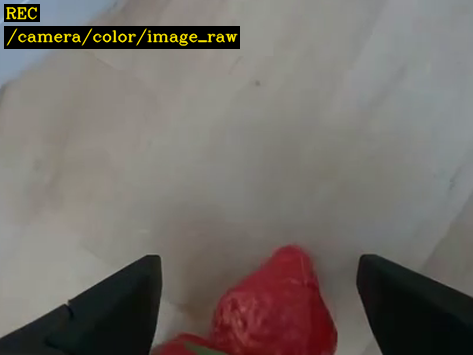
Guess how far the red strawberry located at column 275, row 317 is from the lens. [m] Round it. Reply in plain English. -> The range from the camera to the red strawberry located at column 275, row 317 is 0.10 meters.
